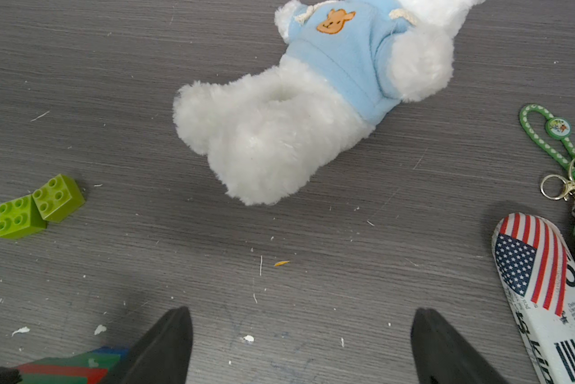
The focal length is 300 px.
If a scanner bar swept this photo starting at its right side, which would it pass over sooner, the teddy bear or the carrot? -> the teddy bear
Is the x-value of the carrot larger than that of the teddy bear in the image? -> no
